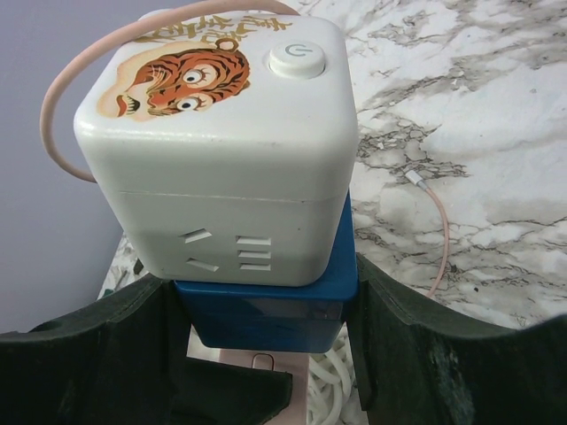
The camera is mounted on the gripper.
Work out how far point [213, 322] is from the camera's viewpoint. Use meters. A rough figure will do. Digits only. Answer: 0.12
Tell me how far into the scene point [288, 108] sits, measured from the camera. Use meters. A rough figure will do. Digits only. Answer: 0.07
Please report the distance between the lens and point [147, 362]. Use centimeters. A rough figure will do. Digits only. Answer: 9
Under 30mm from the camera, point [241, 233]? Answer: Nope.
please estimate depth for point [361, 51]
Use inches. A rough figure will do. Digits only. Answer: 16
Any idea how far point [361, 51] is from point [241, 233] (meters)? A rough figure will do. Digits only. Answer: 0.39
